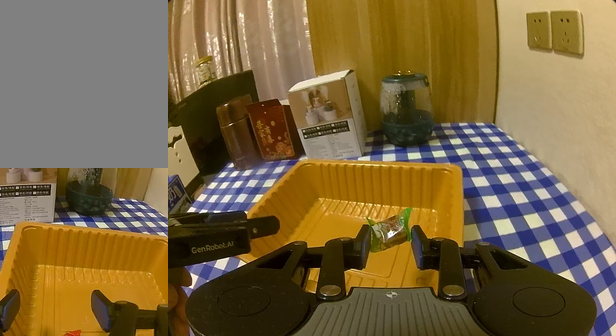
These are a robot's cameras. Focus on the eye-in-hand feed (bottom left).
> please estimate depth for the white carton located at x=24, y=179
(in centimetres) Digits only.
35.3
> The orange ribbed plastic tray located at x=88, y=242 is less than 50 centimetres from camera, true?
Yes.
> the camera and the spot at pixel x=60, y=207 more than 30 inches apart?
No.
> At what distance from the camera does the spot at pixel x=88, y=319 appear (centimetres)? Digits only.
25.3
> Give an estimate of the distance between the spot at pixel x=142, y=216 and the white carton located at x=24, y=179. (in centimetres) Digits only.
37.2
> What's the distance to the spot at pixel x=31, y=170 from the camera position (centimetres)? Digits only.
34.7
